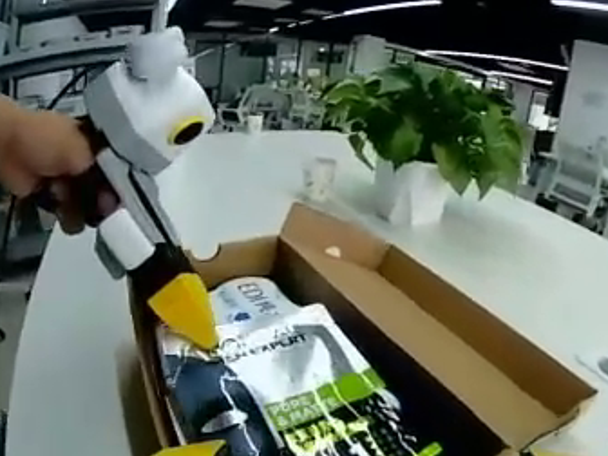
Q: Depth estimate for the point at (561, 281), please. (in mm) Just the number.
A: 525
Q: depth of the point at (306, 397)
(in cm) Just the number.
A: 20.3
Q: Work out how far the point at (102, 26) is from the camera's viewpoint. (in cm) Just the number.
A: 280.5
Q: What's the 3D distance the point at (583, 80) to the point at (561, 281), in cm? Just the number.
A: 510.2
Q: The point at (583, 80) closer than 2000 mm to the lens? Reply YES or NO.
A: NO
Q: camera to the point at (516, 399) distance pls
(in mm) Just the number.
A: 262
